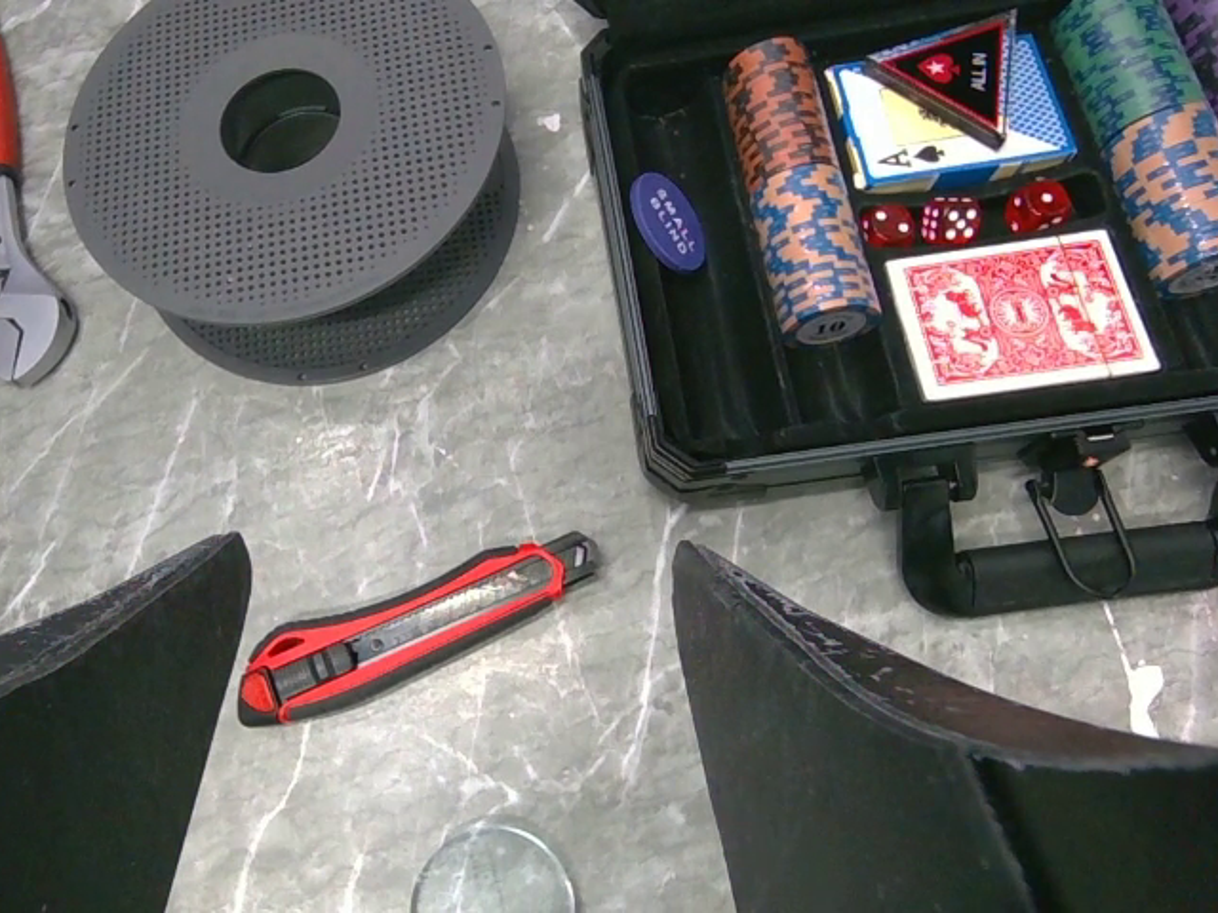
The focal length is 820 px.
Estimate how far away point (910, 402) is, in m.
0.328
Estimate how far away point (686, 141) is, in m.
0.391
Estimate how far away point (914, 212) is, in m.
0.360
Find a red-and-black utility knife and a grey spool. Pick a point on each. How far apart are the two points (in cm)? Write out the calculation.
Red-and-black utility knife: pixel (328, 660), depth ≈ 33.4 cm
Grey spool: pixel (288, 156), depth ≈ 38.0 cm
Offset across the image ≈ 22.4 cm
Depth offset = 38.0 − 33.4 = 4.6 cm
Straight-line distance = √(offset across the image² + depth offset²) = √(22.4² + 4.6²) = 22.9 cm
